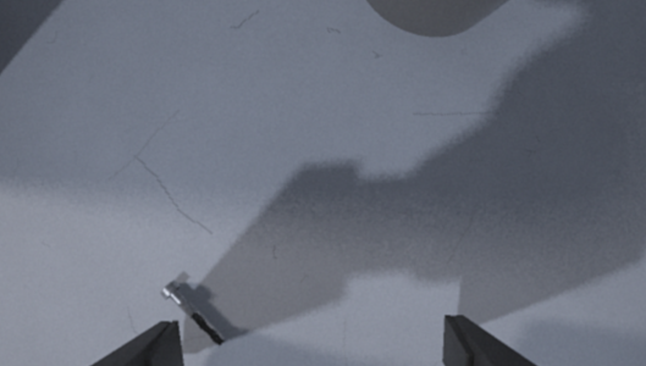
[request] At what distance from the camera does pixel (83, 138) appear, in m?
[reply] Roughly 0.148 metres
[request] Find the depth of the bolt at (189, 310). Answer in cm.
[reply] Roughly 13.8 centimetres
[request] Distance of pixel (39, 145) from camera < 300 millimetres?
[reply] Yes
